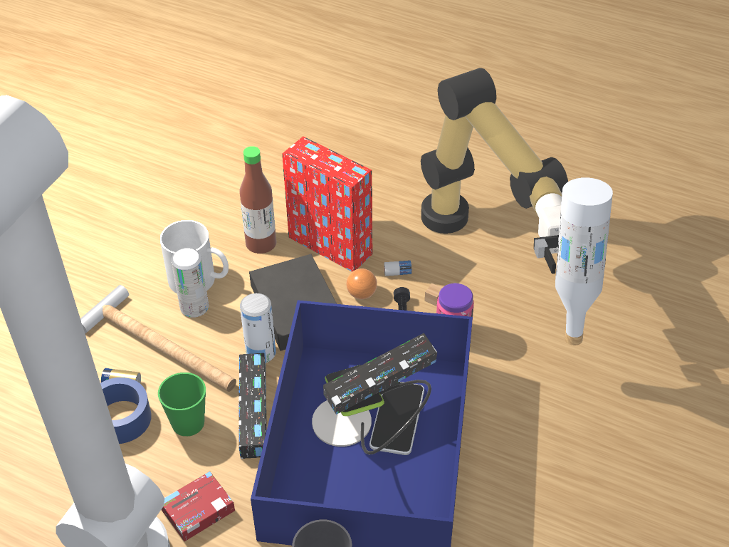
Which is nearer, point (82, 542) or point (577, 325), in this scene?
point (82, 542)

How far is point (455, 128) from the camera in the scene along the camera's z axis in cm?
208.4

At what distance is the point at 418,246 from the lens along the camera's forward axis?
7.440 ft

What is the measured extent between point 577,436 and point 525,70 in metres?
1.005

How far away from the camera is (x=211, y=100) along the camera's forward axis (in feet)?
8.473

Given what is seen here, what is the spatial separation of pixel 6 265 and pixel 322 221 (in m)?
0.951

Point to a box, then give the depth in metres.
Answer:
(379, 373), 1.908 metres

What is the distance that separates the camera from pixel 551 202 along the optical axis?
6.554 feet

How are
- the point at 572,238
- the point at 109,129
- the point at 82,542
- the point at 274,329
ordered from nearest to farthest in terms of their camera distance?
the point at 82,542
the point at 572,238
the point at 274,329
the point at 109,129

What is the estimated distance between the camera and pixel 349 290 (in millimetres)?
2150

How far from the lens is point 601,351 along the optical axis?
6.834 feet

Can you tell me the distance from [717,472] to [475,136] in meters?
0.912

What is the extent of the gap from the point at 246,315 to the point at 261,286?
174 millimetres

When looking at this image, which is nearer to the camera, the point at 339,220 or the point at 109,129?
the point at 339,220

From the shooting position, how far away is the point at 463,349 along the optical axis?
203.8 cm

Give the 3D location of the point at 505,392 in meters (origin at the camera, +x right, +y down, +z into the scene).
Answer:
(0.242, 0.205, 2.022)

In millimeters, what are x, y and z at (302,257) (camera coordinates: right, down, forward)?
(-116, -30, 2195)

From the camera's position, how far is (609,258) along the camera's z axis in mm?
2241
